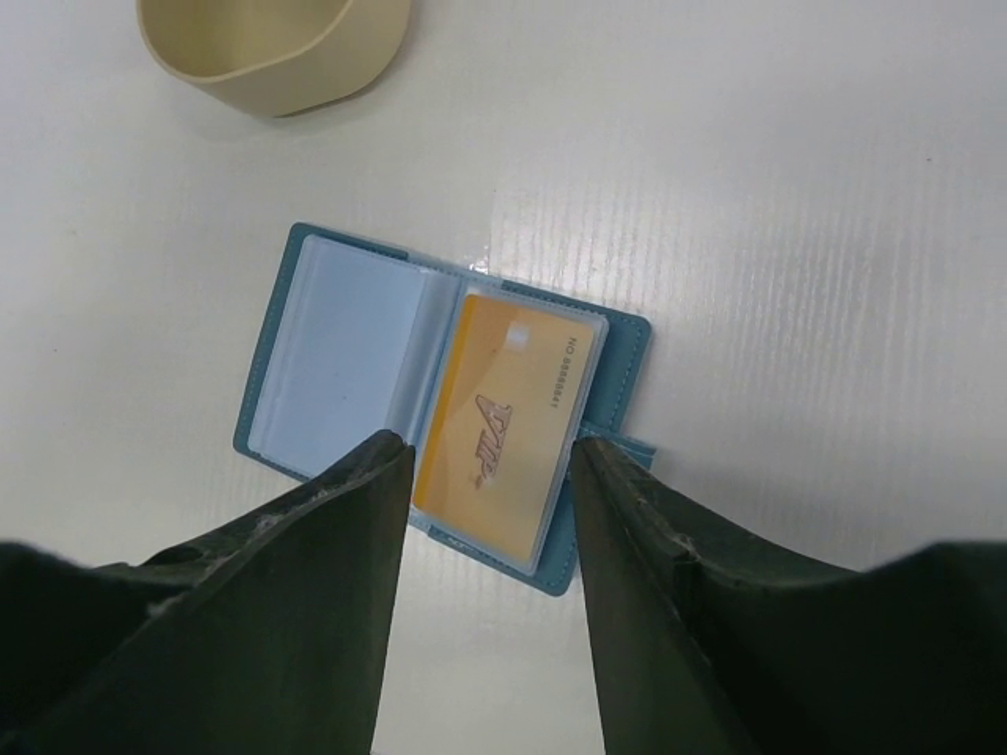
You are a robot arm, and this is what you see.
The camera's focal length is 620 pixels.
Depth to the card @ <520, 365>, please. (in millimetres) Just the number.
220
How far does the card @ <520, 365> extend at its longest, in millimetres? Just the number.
87
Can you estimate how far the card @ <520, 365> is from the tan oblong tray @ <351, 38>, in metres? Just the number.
0.13
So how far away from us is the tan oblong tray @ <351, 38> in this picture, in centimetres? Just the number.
22
